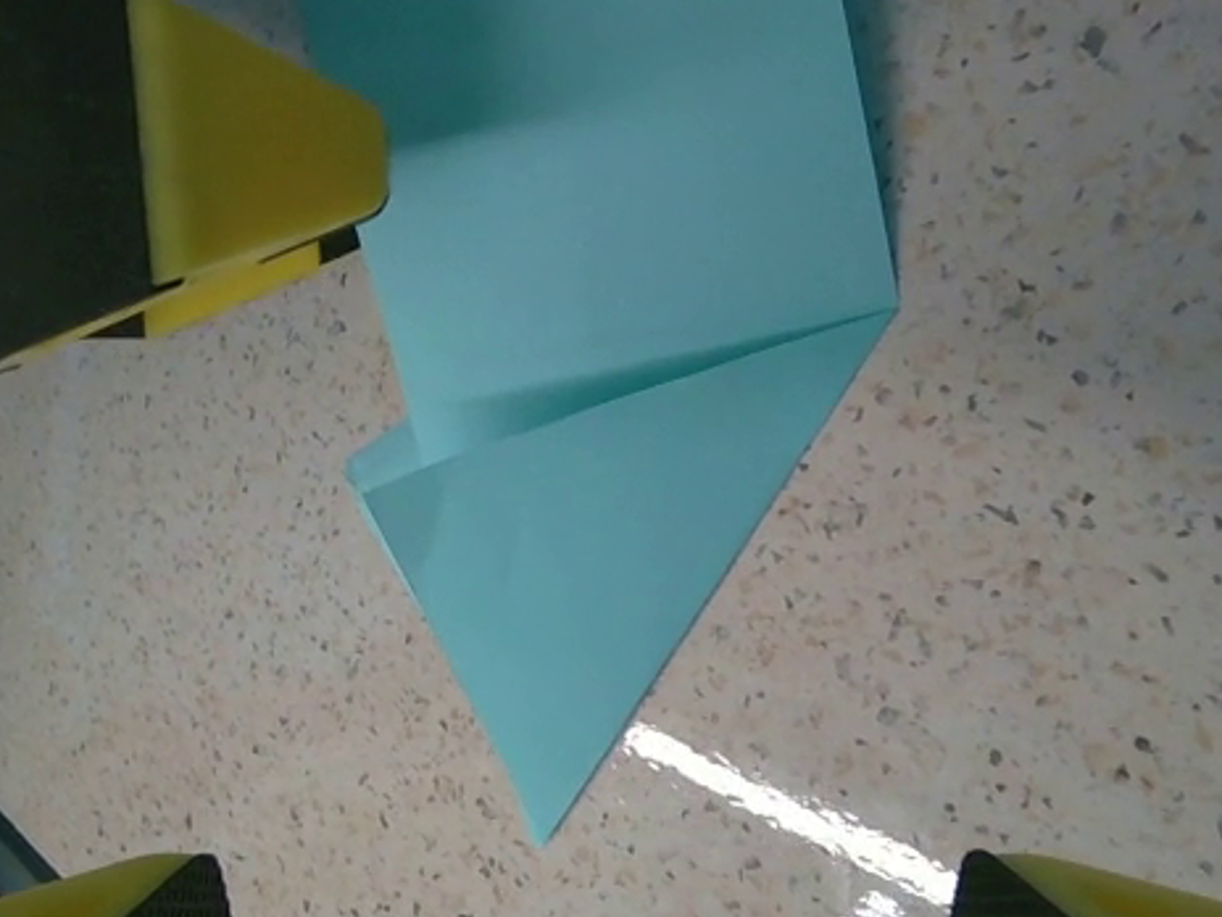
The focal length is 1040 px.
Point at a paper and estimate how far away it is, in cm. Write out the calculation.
Pixel: (628, 249)
Edge pixels: (397, 363), (894, 298)
Size in the image = √((894 - 397)² + (363 - 298)²) = 501 px
Physical size ≈ 9.3 cm
Distance from the camera = focal length × physical size / size in the image = 1040 × 9.3 / 501 = 19.3 cm
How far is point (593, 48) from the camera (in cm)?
17.5
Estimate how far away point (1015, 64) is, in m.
0.152
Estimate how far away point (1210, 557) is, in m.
0.139
